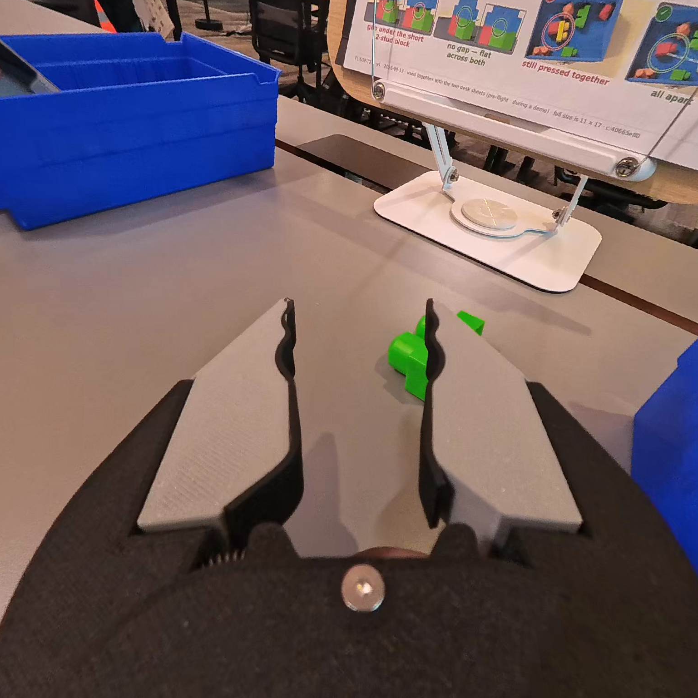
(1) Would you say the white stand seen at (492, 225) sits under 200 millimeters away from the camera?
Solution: no
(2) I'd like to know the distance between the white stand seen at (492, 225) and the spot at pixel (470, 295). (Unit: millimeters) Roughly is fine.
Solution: 114 millimeters
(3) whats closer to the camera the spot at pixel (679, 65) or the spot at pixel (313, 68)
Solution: the spot at pixel (679, 65)
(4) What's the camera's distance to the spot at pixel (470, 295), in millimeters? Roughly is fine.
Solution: 316 millimeters
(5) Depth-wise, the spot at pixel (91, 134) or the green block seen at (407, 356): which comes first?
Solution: the green block seen at (407, 356)
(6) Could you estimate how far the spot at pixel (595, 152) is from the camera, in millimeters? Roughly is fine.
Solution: 223 millimeters
